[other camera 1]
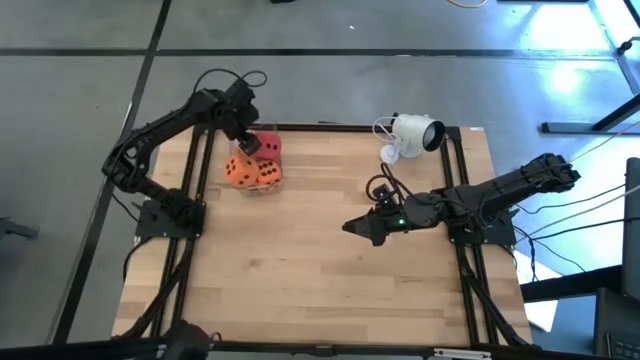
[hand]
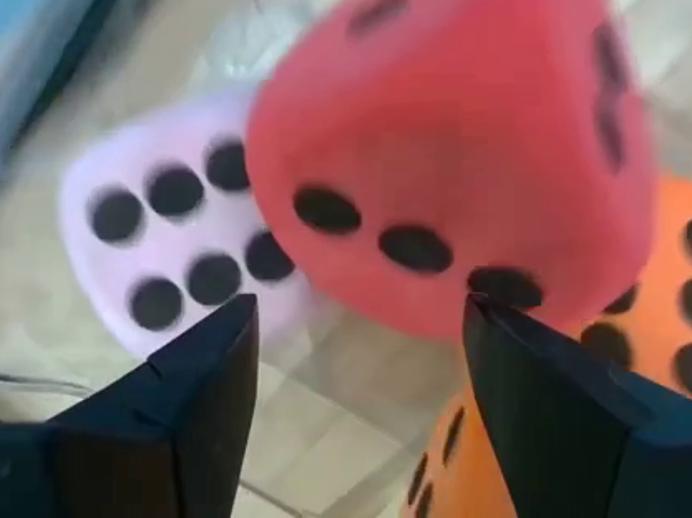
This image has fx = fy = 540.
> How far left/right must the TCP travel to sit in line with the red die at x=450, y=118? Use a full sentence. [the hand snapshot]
Lining my fingers up with the red die at x=450, y=118 takes a sideways move of 1.7 cm right.
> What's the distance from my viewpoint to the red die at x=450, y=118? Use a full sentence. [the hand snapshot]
The red die at x=450, y=118 lies at roughly 9.9 cm from the camera.
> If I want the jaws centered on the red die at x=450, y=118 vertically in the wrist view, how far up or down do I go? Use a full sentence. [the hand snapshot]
For the arm to point straight at the red die at x=450, y=118, its up/down shift in the gripper's own frame is 4.0 cm up.
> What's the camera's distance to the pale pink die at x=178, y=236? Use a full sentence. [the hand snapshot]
Measured from the camera, the pale pink die at x=178, y=236 is 16.9 cm away.
